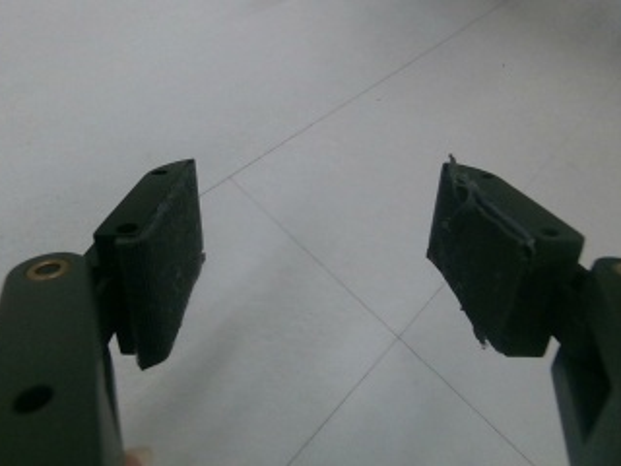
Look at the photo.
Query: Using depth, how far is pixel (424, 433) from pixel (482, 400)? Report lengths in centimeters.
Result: 2.6 cm
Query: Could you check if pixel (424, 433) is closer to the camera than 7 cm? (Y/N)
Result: N
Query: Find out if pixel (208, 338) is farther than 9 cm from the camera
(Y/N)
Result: Y
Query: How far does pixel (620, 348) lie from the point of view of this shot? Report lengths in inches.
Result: 2.4 in
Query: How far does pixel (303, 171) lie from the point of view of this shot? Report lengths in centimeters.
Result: 18.7 cm
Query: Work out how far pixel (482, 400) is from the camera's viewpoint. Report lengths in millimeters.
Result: 149 mm
